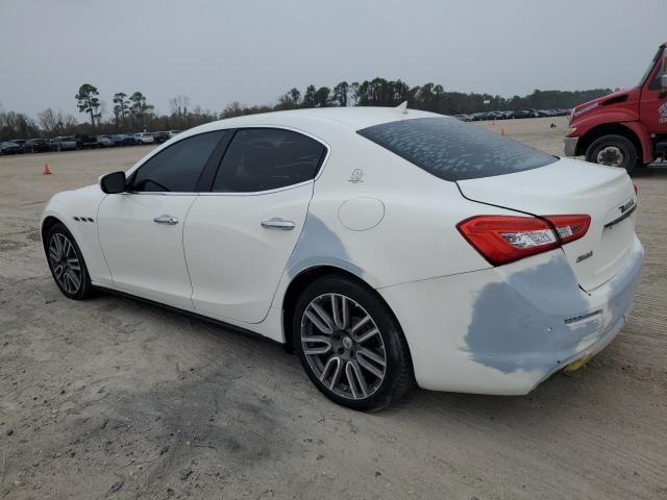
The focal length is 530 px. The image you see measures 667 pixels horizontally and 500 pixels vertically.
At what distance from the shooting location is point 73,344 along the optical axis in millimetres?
3955

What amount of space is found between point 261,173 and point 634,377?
2466 millimetres

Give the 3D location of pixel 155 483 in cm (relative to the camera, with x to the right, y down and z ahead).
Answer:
(-81, 106, 242)

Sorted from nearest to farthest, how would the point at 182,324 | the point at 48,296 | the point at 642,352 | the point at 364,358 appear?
the point at 364,358 < the point at 642,352 < the point at 182,324 < the point at 48,296

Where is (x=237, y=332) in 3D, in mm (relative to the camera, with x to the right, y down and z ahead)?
(-663, 569, 3666)

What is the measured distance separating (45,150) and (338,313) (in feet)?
190

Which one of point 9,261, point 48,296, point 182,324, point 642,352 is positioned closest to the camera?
point 642,352

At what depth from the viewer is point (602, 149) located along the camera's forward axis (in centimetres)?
977

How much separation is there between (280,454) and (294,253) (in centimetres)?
102

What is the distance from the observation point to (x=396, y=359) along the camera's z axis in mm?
2586

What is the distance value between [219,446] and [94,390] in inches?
42.9

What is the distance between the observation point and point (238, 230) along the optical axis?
315 cm

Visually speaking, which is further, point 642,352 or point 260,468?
point 642,352

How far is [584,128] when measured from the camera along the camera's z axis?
9.88 meters

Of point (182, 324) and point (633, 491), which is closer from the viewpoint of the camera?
point (633, 491)

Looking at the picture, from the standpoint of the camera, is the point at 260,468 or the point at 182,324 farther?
the point at 182,324

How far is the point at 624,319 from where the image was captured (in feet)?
8.84

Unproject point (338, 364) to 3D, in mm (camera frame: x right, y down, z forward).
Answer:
(25, 615, 2873)

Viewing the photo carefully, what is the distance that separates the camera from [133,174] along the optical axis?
160 inches

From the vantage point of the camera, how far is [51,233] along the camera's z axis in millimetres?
4895

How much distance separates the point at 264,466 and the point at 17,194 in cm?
1446

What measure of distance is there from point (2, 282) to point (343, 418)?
14.7ft

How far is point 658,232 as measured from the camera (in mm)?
5980
